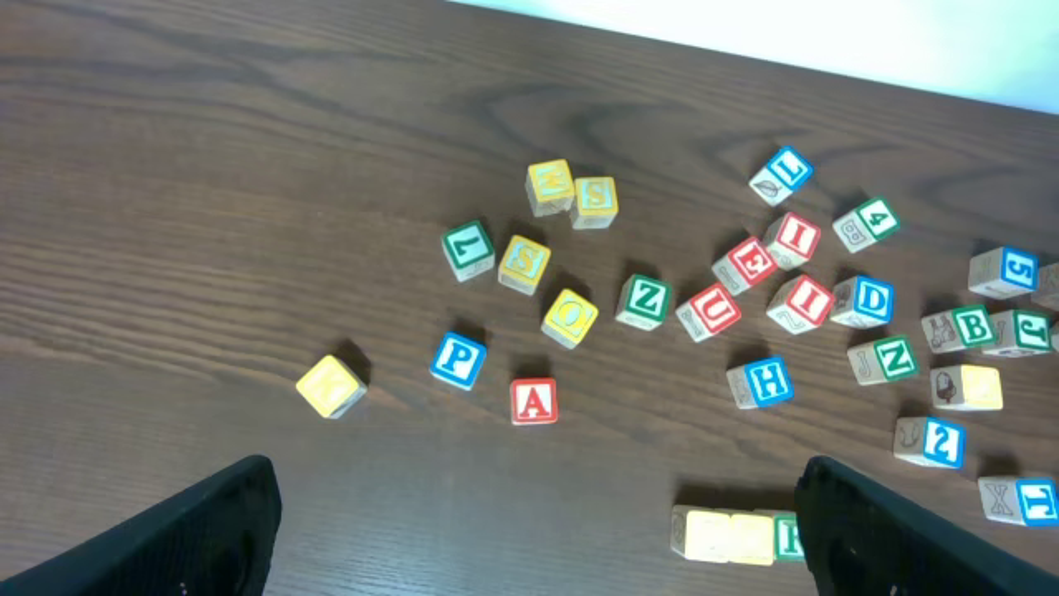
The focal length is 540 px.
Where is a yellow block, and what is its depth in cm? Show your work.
Position in the image: (752, 527)
Opposite edges: (752, 515), (752, 563)
Span in pixels = 563 − 515 = 48 px
Actual span ≈ 3.0 cm
Depth = focal length × actual span ÷ span in pixels = 540 × 3.0 ÷ 48 = 33.8 cm
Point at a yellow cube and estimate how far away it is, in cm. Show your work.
Position in the image: (333, 388)
Opposite edges: (311, 368), (348, 406)
Span in pixels = √((348 − 311)² + (406 − 368)²) = 53 px
Actual span ≈ 3.5 cm
Depth = focal length × actual span ÷ span in pixels = 540 × 3.5 ÷ 53 = 35.7 cm
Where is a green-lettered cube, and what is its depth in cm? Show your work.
Position in the image: (646, 292)
Opposite edges: (636, 327), (652, 278)
Span in pixels = √((652 − 636)² + (327 − 278)²) = 52 px
Actual span ≈ 3.7 cm
Depth = focal length × actual span ÷ span in pixels = 540 × 3.7 ÷ 52 = 38.4 cm
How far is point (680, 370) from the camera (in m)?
0.41
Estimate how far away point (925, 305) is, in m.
0.44
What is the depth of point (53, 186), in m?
0.40
